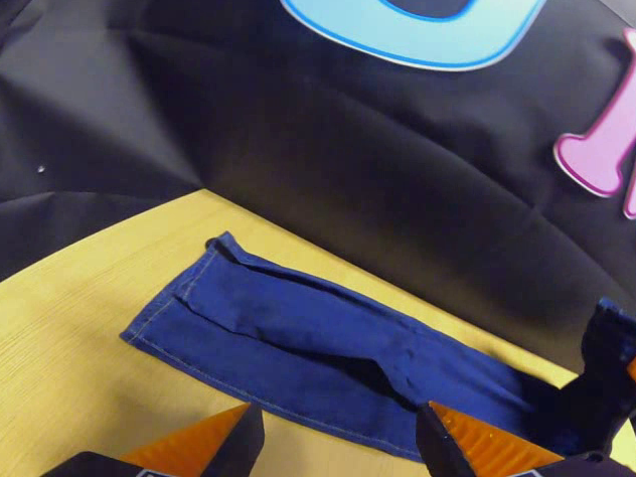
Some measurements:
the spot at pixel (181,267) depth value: 38 cm.
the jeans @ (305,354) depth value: 32 cm.
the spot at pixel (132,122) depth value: 45 cm.
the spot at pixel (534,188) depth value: 31 cm.
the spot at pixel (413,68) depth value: 29 cm.
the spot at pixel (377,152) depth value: 37 cm.
